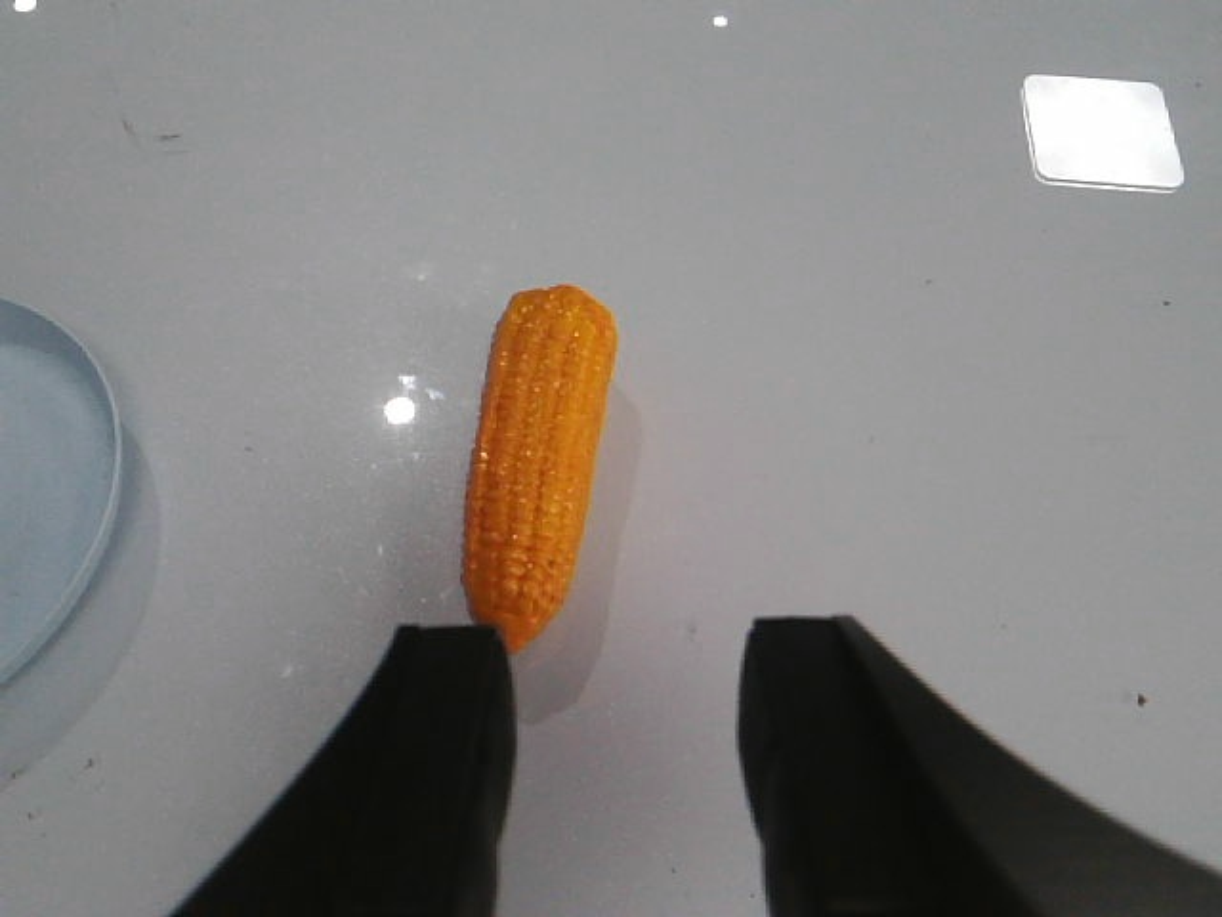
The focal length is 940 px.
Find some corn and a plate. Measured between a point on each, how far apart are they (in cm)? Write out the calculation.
Corn: at (554, 344), depth ≈ 33.6 cm
Plate: at (62, 440), depth ≈ 36.3 cm
Gap in the image plane ≈ 19.3 cm
Depth gap = 36.3 - 33.6 = 2.7 cm
Total distance = sqrt(gap in the image plane^2 + depth gap^2) = sqrt(19.3^2 + 2.7^2) = 19.5 cm
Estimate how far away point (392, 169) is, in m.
0.435
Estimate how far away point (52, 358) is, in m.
0.381
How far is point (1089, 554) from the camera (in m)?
0.344
